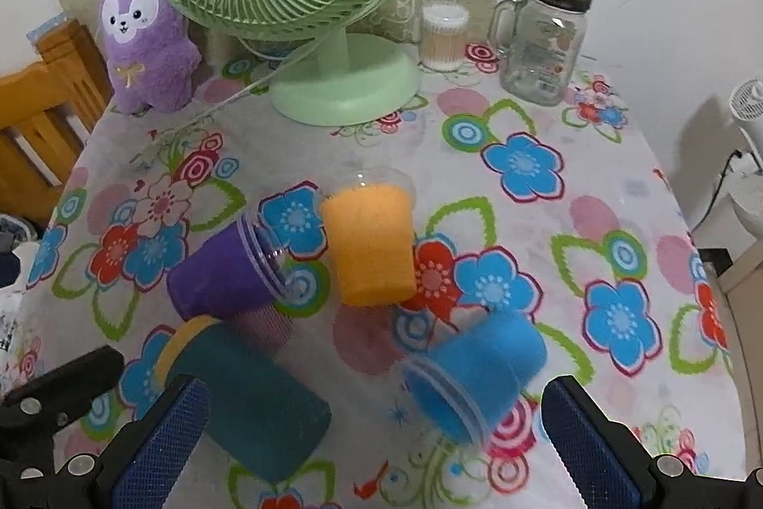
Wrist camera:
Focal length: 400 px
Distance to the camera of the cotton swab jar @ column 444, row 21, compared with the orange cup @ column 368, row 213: farther.
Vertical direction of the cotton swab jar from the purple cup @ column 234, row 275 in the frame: up
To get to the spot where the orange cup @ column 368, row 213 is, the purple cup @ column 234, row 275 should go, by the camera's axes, 3 in to the right, 2 in up and 1 in forward.
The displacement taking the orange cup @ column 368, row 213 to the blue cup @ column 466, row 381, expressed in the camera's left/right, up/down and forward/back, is 2 in to the right, 4 in down and 3 in back.
